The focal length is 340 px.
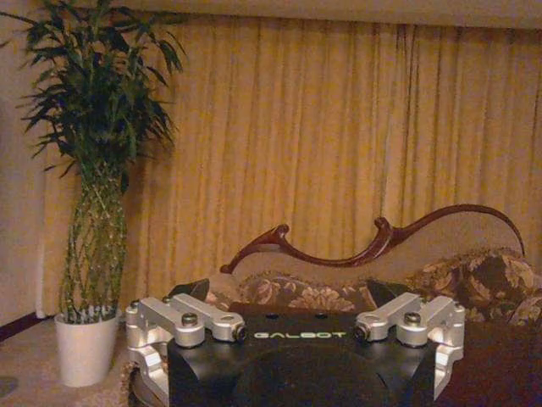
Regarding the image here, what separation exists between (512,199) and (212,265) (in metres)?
2.24

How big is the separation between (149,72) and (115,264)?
1396mm

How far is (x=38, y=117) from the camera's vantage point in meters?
1.65

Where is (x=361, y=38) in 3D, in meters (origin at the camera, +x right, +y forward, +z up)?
(0.641, 2.391, 1.224)

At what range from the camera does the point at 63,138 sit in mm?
2215

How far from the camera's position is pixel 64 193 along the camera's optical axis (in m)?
2.45

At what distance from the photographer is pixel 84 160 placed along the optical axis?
1.75 m

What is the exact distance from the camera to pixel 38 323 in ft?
8.03

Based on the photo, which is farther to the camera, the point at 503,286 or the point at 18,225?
the point at 18,225

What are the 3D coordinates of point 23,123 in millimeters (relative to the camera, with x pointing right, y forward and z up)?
(-1688, 2236, 574)

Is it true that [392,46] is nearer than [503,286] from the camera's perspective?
No

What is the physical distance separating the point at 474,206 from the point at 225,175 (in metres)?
1.61

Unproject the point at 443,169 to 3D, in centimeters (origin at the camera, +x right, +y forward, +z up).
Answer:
(123.7, 239.9, 28.2)

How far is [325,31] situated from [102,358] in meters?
2.54

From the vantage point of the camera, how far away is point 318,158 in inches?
95.36

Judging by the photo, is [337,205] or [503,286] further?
[337,205]

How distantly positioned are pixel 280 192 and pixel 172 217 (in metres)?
0.82

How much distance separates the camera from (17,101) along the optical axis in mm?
2186

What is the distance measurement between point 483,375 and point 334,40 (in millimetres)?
2416

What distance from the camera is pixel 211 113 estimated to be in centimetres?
243.5

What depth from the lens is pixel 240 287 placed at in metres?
1.67
